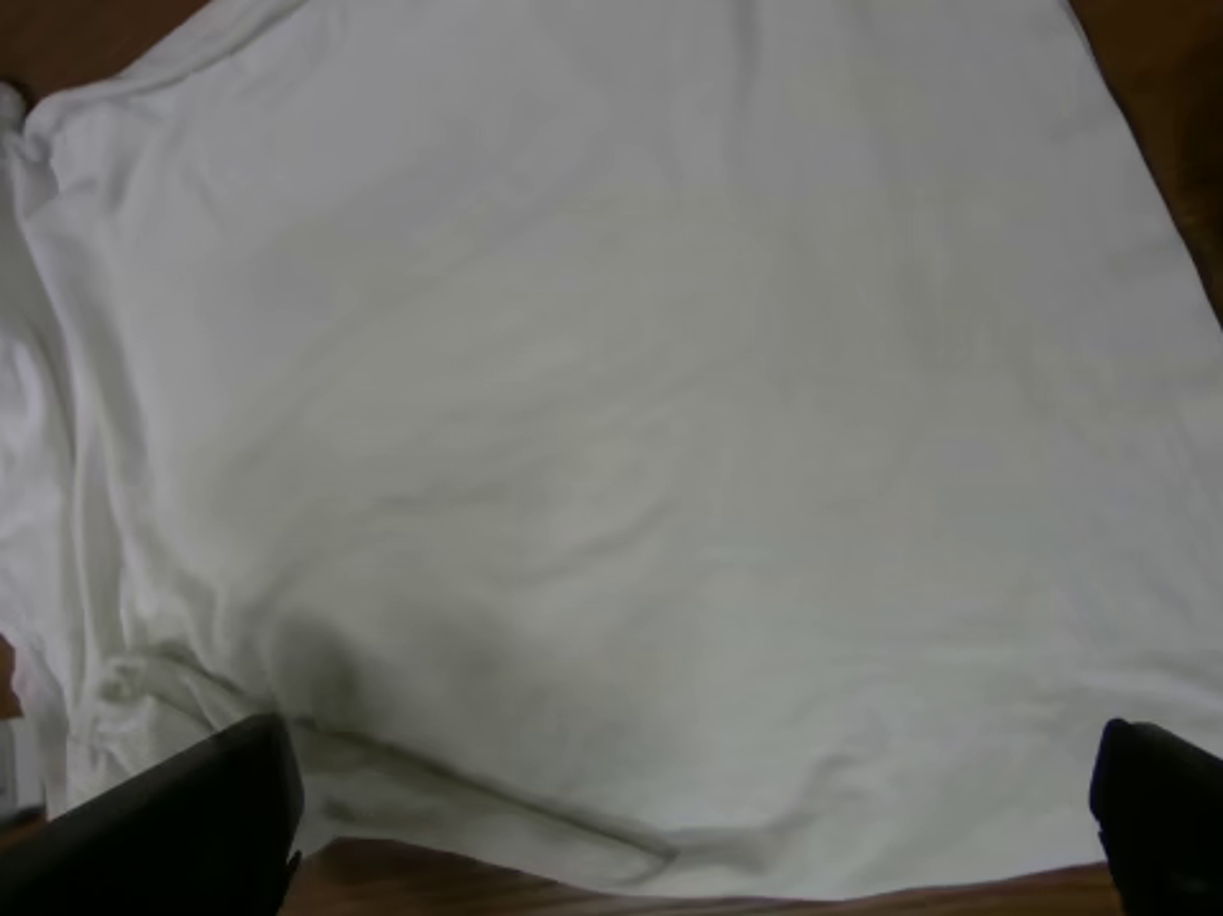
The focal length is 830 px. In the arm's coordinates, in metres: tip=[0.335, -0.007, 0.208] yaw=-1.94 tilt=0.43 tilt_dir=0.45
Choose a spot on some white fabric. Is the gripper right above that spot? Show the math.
White fabric: pixel (594, 405)
Going straight down, the gripper lands at: (908, 469)
Gap right in the image ≈ -0.127 m
Gap up in the image ≈ 0.018 m
Image right, in the arm's axes = (cos(yaw), sin(yaw)) = (cos(-1.94), sin(-1.94)) = (-0.361, -0.933)
Image up, in the arm's axes = (-sin(yaw), cos(yaw)) = (0.933, -0.361)
Move = gap right × image right + gap up × image up = -0.127 × (-0.361, -0.933) + 0.018 × (0.933, -0.361) = (0.063, 0.112) m
Target = tip + move = (0.335, -0.007) + (0.063, 0.112) = (0.398, 0.105) m
Length of the move = √(0.063² + 0.112²) = 0.129 m
Lined up (within 0.02 m)? 0.129 ≥ 0.02, so no
